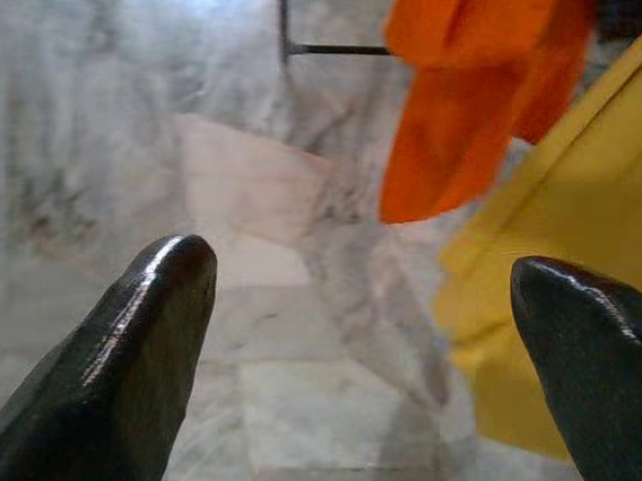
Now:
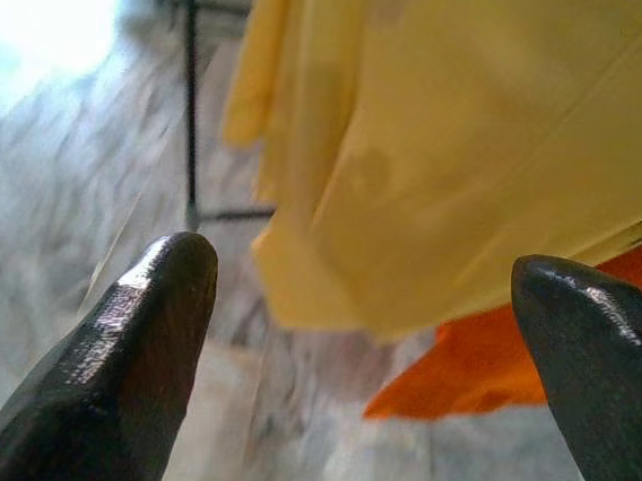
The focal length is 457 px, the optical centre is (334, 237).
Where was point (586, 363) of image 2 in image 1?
on the gripper
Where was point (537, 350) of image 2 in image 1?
on the gripper
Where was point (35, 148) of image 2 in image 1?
out of view
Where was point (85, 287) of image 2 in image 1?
[197, 96]
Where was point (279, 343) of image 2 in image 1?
[348, 156]
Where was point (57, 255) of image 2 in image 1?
[178, 73]
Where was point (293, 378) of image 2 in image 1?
[355, 182]
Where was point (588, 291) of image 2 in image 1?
on the gripper
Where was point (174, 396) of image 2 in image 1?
on the gripper
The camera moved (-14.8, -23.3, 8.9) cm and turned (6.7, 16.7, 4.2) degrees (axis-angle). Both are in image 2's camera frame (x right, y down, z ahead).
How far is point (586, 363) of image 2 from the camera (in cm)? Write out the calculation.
In image 1: it moves with the camera, so can't triangulate
Depth by eye: about 7.3 cm
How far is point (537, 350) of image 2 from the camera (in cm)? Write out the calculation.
In image 1: it moves with the camera, so can't triangulate
Depth by eye: about 8.8 cm
